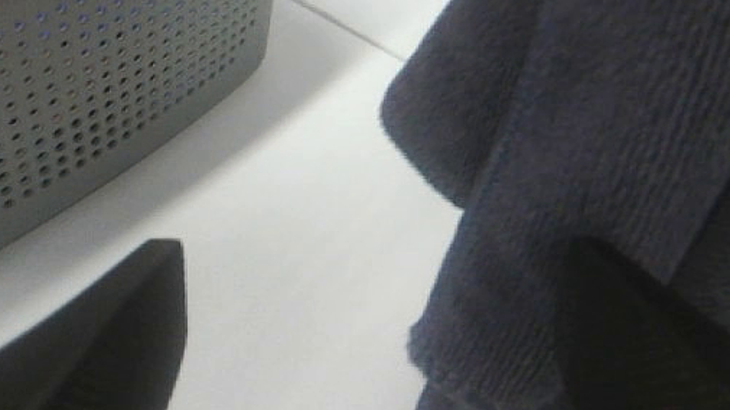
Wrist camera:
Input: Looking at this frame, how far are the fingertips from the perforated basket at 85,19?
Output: Around 278 millimeters
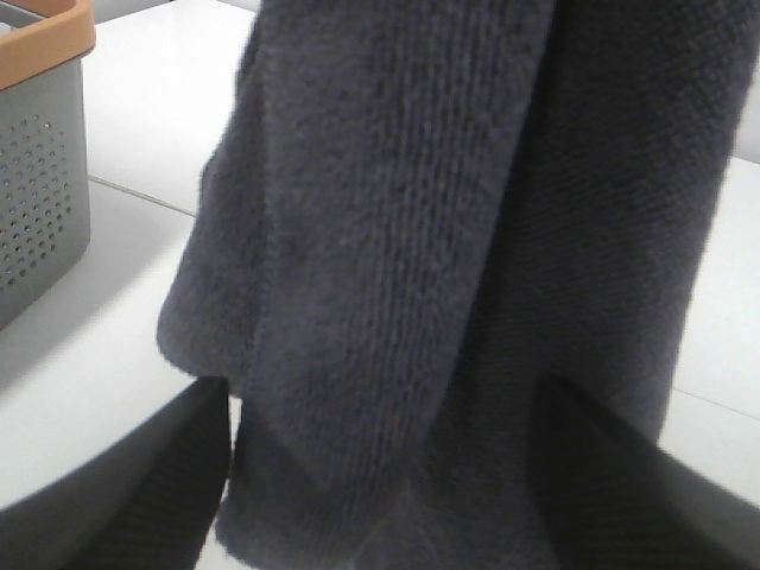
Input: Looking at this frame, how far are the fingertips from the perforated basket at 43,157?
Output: Around 350 millimeters
